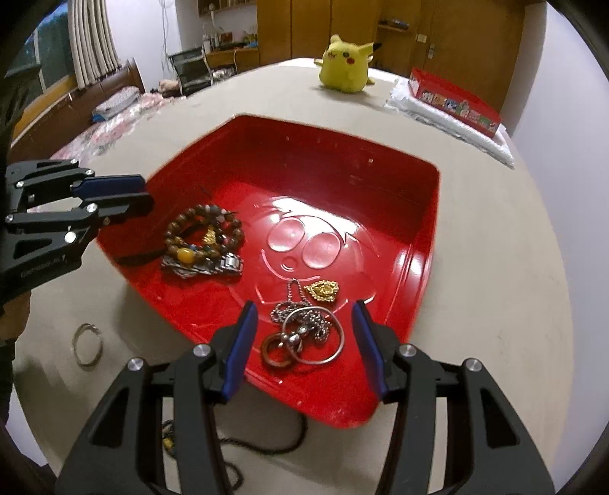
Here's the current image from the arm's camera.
The depth of the surface at (400, 291) minus the depth of the surface at (295, 396) comes out to 3.6 cm.
Straight-line distance, the surface at (350, 167) to the surface at (188, 69): 252.2 cm.
The segment joining the surface at (295, 396) and the surface at (499, 209) has a length of 37.5 cm.
Measured from the camera, the surface at (426, 153) is 33.2 cm away.
The distance between the lens and the surface at (499, 209) is 26.6 cm.
Of the surface at (350, 167) and the surface at (188, 69), the lower depth value goes to the surface at (350, 167).
In this image, the depth of the surface at (254, 116) is roughly 24.6 cm.
